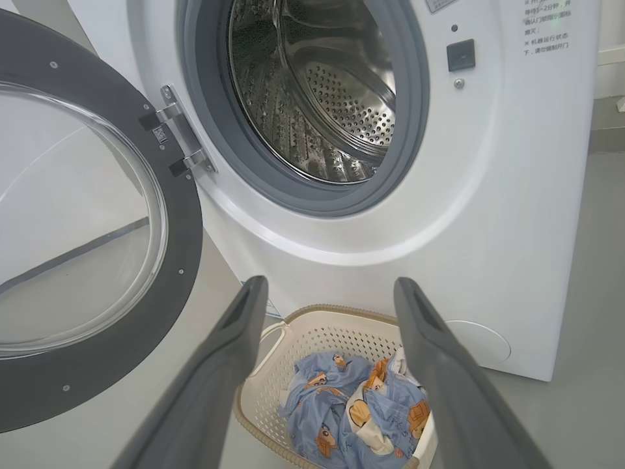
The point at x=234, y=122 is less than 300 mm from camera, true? no
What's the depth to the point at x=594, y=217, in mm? 700
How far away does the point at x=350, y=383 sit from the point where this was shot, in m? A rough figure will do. 0.50
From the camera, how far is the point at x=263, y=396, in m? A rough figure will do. 0.51
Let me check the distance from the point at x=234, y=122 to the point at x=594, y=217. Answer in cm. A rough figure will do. 79
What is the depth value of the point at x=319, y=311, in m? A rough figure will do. 0.57
